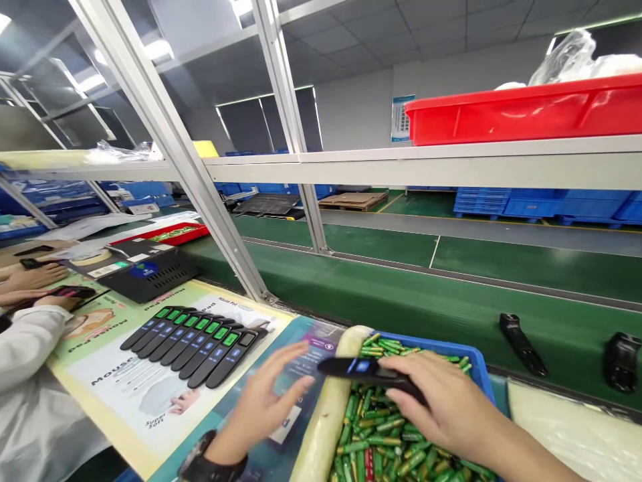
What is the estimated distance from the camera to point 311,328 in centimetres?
53.5

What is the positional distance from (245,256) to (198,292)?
1.118 ft

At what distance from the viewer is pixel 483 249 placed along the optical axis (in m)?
0.860

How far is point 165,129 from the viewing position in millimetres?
369

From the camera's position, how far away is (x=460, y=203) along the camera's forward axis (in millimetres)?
2610

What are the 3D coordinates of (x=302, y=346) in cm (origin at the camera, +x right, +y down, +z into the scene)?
(-2.8, 22.6, 34.4)

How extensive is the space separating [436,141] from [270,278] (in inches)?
27.94

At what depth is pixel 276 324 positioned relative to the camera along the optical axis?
1.866 feet

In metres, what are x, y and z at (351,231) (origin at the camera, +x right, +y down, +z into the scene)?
(0.174, -0.074, 1.131)

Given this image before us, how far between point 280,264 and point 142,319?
0.442 m

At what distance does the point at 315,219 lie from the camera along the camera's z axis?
788 millimetres

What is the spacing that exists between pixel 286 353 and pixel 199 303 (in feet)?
1.647

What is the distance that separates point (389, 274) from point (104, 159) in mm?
1200

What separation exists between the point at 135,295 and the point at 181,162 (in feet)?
2.011

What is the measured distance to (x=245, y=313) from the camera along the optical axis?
625 mm

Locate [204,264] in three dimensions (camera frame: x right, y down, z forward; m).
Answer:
(-0.474, 0.130, 0.941)

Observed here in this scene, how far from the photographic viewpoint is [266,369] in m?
0.308

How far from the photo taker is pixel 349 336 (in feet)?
1.390
